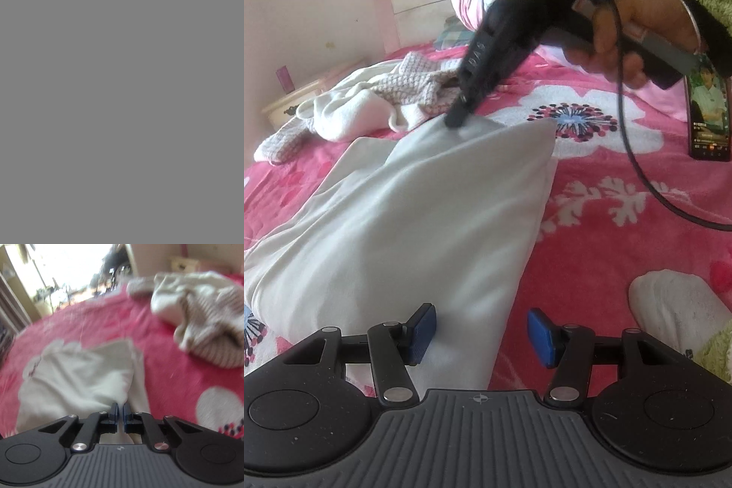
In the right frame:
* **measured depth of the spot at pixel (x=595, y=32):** 15.6 cm
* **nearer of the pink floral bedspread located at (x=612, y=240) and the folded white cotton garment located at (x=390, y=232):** The folded white cotton garment
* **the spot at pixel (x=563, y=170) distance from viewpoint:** 28.5 cm
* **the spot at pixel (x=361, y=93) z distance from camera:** 44.2 cm
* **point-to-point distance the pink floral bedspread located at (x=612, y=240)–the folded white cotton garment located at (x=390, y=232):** 17.5 cm
